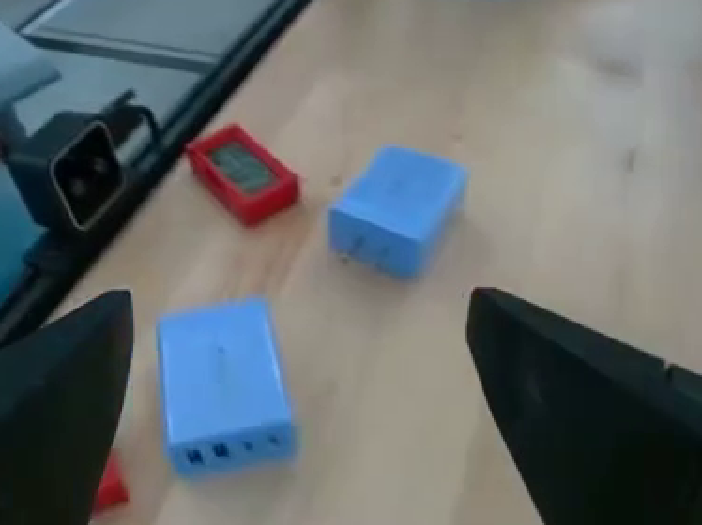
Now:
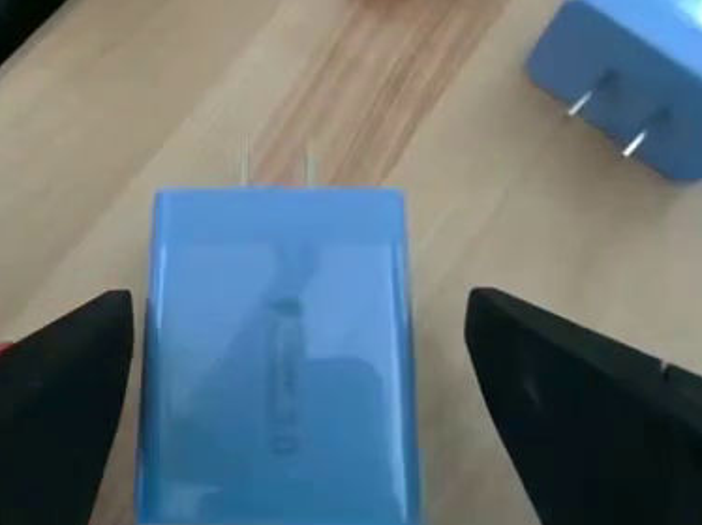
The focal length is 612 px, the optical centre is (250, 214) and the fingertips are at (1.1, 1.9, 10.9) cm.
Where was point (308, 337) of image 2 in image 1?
[231, 358]
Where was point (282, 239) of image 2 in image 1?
[214, 326]
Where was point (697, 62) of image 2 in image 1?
[387, 224]
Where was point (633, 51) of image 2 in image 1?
[364, 226]
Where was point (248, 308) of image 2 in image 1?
[203, 353]
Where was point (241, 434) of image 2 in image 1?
[206, 397]
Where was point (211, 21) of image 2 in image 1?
[173, 254]
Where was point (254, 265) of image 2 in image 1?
[203, 337]
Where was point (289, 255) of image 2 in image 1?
[218, 332]
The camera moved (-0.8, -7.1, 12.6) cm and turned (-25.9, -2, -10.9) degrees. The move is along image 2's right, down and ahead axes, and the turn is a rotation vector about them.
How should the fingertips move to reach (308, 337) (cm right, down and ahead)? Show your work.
In image 1: (231, 358)
Lens distortion: small
With the camera's turn undone = (231, 358) rotated by (25.9, 2, 10.9) degrees = (252, 74)
Shift in y = 74 - 337 = -263 px
Pixels from centre = 74 - 214 = -140 px
Depth = (focal length * move down - pixels from centre * move ahead) / shift = (612 * (-7.1) - (-140) * 12.6) / (-263) = (-4345.2 - (-1764)) / (-263) = -2581.2 / (-263) = 9.8 cm
Right of the camera = (x - centre x) * depth / focal length = (308 - 250) * 9.8 / 612 = 0.9 cm
Down from the camera = (y - centre y) * depth / focal length = (337 - 214) * 9.8 / 612 = 2.0 cm
From the fingertips = (right, down, depth) - fingertips = (0.9, 2.0, 9.8) - (1.1, 1.9, 10.9) = (-0.2, 0.1, -1.1) cm
Between the fingers? yes
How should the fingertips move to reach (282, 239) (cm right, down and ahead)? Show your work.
In image 1: (214, 326)
Lens distortion: small
With the camera's turn undone = (214, 326) rotated by (25.9, 2, 10.9) degrees = (241, 39)
Shift in y = 39 - 239 = -200 px
Pixels from centre = 39 - 214 = -175 px
Depth = (focal length * move down - pixels from centre * move ahead) / shift = (612 * (-7.1) - (-175) * 12.6) / (-200) = (-4345.2 - (-2205)) / (-200) = -2140.2 / (-200) = 10.7 cm
Right of the camera = (x - centre x) * depth / focal length = (282 - 250) * 10.7 / 612 = 0.6 cm
Down from the camera = (y - centre y) * depth / focal length = (239 - 214) * 10.7 / 612 = 0.4 cm
From the fingertips = (right, down, depth) - fingertips = (0.6, 0.4, 10.7) - (1.1, 1.9, 10.9) = (-0.5, -1.5, -0.2) cm
Between the fingers? maybe
